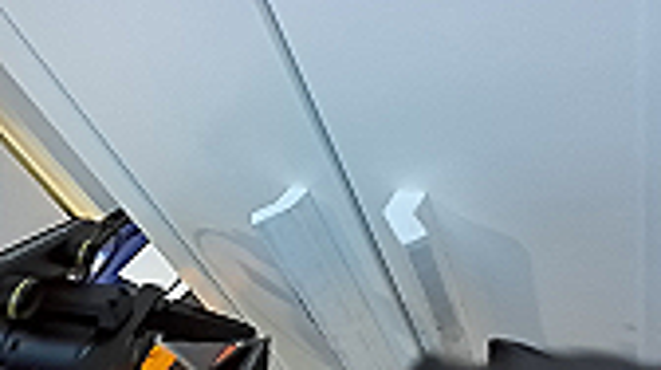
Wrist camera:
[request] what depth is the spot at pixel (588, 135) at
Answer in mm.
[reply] 97 millimetres
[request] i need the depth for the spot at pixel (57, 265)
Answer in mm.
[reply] 235 millimetres
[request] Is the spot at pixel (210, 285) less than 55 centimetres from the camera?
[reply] yes
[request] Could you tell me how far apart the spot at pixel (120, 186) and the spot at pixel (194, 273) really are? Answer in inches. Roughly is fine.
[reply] 6 inches
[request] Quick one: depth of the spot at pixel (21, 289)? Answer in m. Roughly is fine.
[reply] 0.21 metres
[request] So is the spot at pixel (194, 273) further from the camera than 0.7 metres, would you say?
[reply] no
